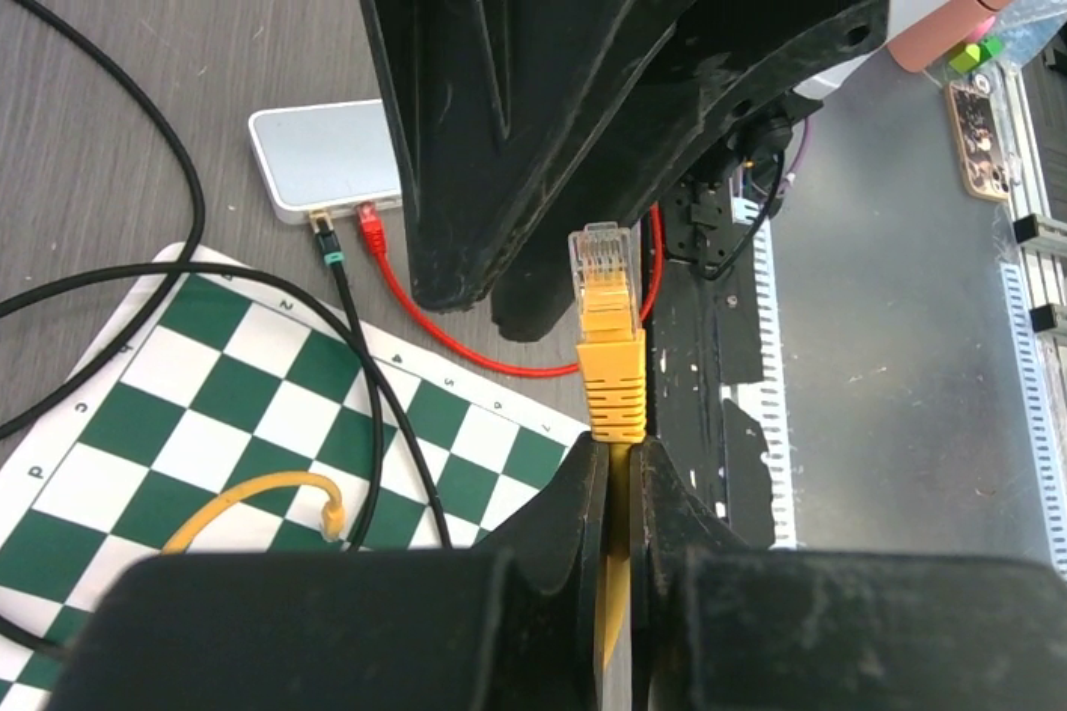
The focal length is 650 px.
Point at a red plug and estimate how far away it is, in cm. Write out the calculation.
Location: (369, 222)
Edges: (365, 202), (378, 255)
Size in the image = √((378 - 365)² + (255 - 202)²) = 55 px
Actual size ≈ 3.7 cm
Depth = focal length × actual size / size in the image = 650 × 3.7 / 55 = 43.7 cm
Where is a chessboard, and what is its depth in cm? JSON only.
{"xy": [223, 402], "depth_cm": 38.0}
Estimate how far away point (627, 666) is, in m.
0.45
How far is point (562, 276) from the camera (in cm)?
15.9
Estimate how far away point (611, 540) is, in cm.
12.3
